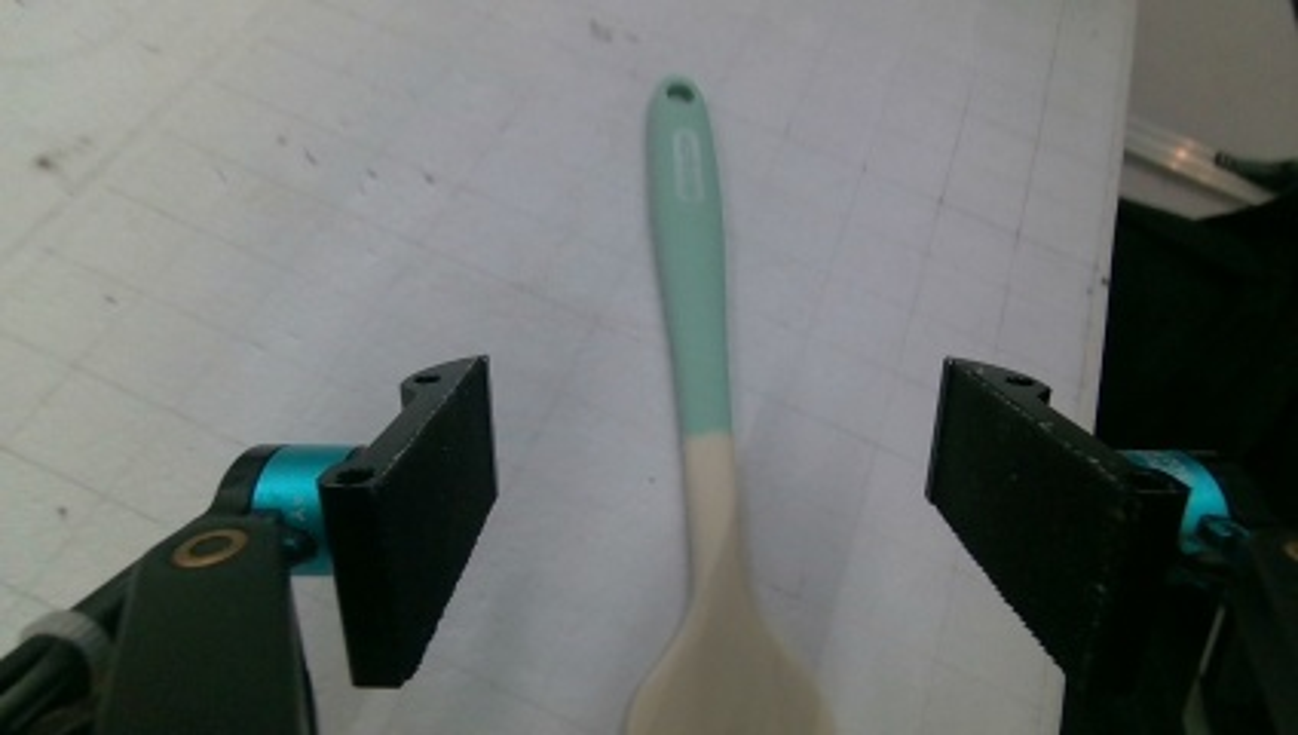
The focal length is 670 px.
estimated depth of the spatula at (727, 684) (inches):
5.1
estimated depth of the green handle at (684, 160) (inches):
7.2
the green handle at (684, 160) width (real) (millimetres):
16
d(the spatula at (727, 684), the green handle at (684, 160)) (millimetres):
130
